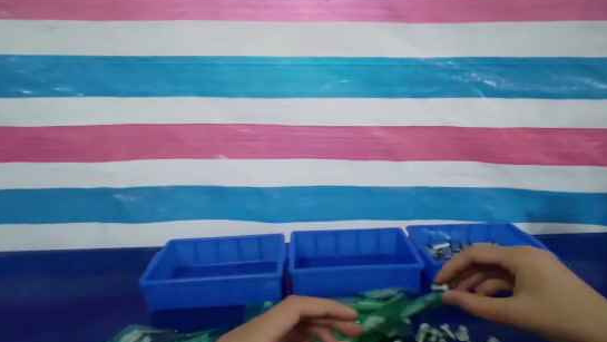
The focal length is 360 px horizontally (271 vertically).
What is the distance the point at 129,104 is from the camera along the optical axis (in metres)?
0.52

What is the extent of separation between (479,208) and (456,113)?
210 mm

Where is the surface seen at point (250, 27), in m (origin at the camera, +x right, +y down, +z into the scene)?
(-0.068, -0.247, 0.436)

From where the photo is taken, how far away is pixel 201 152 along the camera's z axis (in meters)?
0.55

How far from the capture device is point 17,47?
0.46m

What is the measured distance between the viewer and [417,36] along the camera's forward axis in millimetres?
435

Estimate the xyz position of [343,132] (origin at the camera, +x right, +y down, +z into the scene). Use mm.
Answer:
(60, -76, 521)

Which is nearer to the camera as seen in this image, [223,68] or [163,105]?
[223,68]

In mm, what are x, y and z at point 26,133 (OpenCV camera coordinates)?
(-400, -74, 531)

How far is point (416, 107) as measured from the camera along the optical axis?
0.49 meters

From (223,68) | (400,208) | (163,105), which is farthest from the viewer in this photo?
(400,208)

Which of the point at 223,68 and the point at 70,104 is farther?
the point at 70,104

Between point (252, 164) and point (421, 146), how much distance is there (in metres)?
0.26

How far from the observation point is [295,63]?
0.46m

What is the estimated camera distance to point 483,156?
514mm

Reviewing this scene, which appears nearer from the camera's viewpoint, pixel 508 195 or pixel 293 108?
pixel 293 108

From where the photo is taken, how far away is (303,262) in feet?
1.60

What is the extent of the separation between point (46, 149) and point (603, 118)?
0.81 metres

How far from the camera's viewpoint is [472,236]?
49.7cm

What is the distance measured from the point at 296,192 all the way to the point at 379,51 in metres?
0.30

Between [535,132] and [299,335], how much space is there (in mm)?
463

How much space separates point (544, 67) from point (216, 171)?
0.51m

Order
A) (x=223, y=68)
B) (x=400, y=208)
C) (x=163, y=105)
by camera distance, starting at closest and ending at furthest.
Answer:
(x=223, y=68)
(x=163, y=105)
(x=400, y=208)
